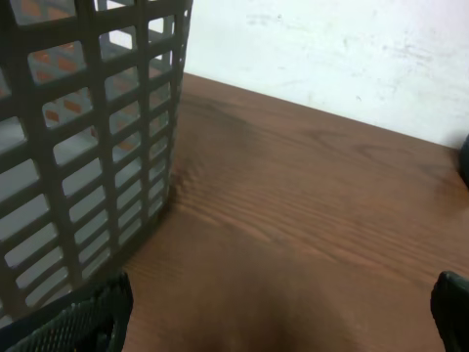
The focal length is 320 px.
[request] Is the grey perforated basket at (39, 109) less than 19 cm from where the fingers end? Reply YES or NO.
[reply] YES
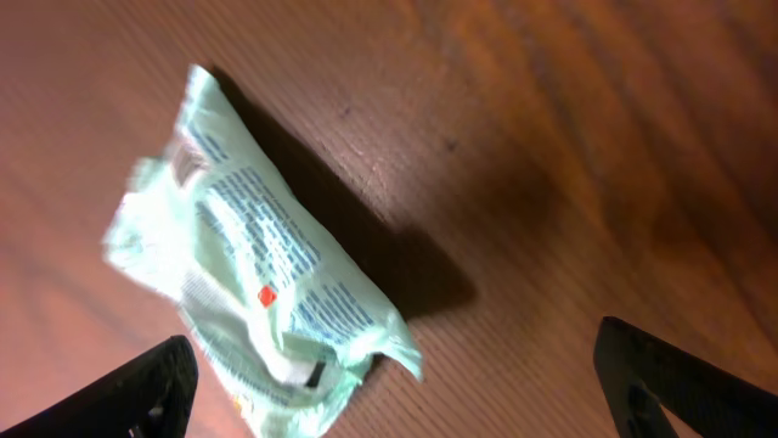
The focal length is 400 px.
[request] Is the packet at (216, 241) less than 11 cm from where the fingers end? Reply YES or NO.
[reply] YES
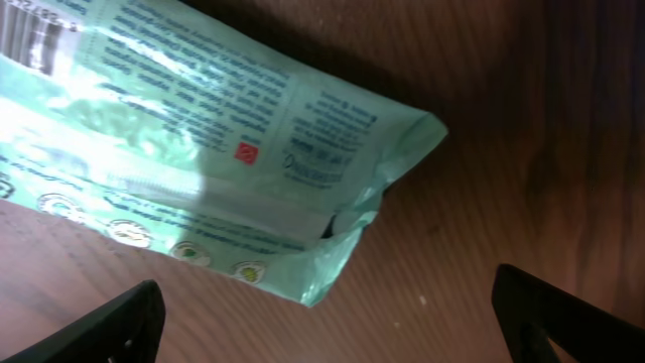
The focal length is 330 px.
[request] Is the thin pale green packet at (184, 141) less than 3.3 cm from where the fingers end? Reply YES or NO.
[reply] NO
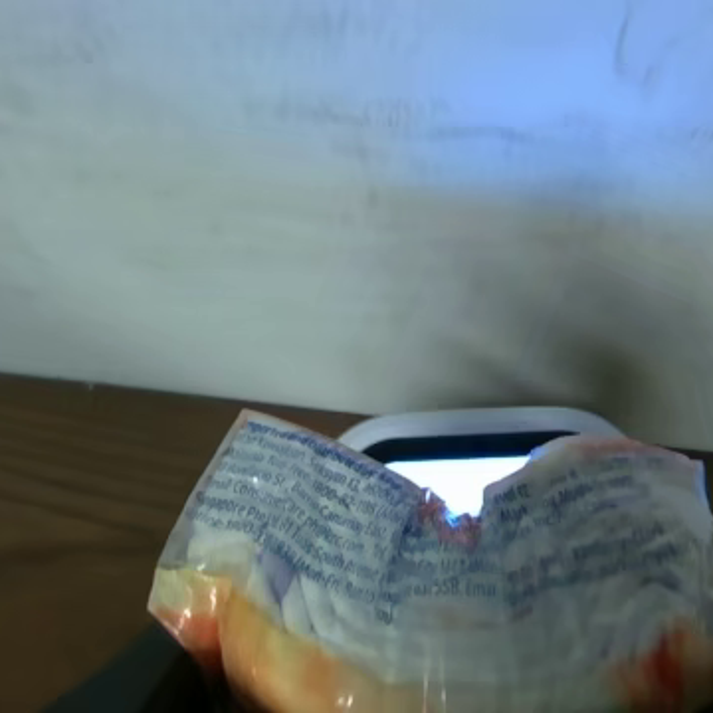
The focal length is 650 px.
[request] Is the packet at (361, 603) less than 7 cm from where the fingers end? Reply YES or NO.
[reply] YES
